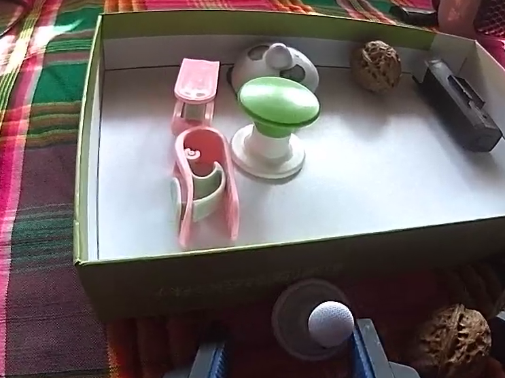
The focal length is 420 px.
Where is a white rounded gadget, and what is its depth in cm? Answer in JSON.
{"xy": [271, 59], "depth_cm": 19.3}
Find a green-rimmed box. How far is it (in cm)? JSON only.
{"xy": [384, 194], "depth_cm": 18.5}
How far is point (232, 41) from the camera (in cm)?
20.7
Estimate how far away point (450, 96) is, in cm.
22.2
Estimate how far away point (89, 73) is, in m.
0.143
